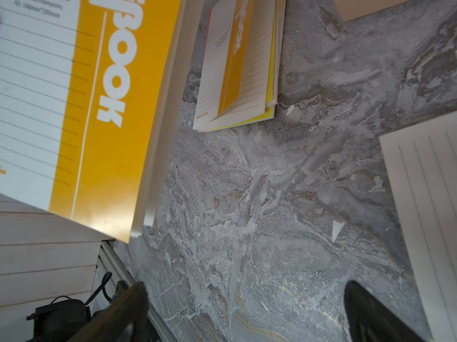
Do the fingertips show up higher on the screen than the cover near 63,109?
no
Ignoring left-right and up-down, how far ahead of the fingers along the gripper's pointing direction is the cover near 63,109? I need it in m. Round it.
0.08
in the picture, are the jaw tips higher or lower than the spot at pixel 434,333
higher
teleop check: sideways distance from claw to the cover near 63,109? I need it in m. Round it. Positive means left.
+0.12
